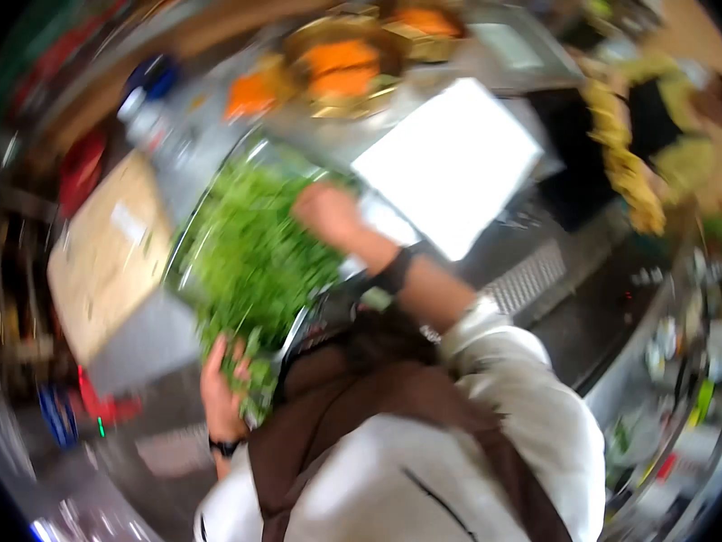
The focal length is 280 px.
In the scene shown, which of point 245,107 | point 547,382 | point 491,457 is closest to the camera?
point 491,457

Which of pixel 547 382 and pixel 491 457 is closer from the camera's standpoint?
pixel 491 457

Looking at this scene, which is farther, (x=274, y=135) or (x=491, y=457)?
(x=274, y=135)

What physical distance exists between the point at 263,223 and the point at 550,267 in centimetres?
177.6

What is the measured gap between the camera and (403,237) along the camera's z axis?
0.524m

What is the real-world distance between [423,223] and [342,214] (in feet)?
0.657

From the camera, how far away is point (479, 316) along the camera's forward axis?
0.313 metres

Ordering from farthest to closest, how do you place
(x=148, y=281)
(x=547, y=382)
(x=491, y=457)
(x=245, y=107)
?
(x=245, y=107) > (x=148, y=281) > (x=547, y=382) > (x=491, y=457)

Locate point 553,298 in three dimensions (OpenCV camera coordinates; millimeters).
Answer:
(1259, 192, 1494)

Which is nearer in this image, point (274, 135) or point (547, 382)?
point (547, 382)

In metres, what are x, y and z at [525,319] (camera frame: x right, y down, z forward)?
(0.989, 0.298, 1.449)

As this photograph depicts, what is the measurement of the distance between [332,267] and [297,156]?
0.248m

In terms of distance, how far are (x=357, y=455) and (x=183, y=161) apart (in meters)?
0.634

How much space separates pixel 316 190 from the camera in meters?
0.382

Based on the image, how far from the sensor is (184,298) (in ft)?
1.570

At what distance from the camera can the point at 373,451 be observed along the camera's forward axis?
0.575ft

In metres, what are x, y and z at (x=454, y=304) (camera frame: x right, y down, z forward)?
(0.117, 0.042, 0.335)

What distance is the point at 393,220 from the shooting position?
0.523 m

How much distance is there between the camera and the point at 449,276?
35.6 cm

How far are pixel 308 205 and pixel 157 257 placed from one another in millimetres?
349

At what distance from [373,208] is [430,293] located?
0.252 meters

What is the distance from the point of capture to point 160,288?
45.3 cm

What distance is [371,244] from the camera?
37.3 centimetres
